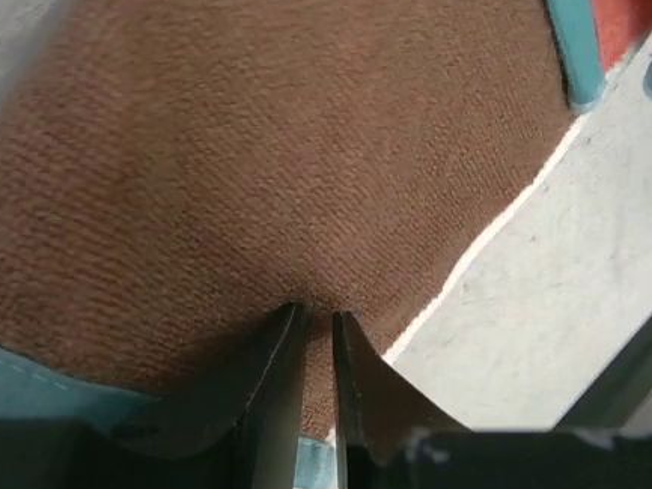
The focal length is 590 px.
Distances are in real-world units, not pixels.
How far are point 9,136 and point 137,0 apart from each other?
2.8 centimetres

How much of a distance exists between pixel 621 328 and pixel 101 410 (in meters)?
0.311

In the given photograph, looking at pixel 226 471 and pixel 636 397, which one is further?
pixel 636 397

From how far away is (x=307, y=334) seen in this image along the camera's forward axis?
0.473 feet

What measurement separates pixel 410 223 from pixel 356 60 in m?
0.048

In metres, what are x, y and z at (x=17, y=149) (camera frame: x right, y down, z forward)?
(-0.046, -0.014, 0.088)

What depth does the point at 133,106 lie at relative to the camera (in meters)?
0.096

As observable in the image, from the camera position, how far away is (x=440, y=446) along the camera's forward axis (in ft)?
0.106

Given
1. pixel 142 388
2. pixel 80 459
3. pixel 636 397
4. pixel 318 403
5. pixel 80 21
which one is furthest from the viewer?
pixel 636 397

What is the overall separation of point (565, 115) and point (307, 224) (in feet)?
0.331

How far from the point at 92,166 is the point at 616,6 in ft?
0.500

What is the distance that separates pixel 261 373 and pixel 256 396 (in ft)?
0.033

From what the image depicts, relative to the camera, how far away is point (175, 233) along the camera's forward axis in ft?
0.363

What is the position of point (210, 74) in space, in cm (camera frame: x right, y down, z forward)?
(-2.0, -2.9, 10.3)

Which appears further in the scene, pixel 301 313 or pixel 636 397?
pixel 636 397

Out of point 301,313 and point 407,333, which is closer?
point 301,313

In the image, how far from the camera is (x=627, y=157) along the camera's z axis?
0.783 ft

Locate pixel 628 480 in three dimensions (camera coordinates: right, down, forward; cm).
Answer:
(1.6, 1.3, 3.1)

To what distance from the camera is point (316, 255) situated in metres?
0.136

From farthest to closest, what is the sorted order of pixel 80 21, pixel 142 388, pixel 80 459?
pixel 142 388
pixel 80 21
pixel 80 459

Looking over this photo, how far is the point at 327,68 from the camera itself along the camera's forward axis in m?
0.118

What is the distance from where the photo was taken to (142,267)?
0.109 m

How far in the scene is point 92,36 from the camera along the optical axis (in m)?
0.089
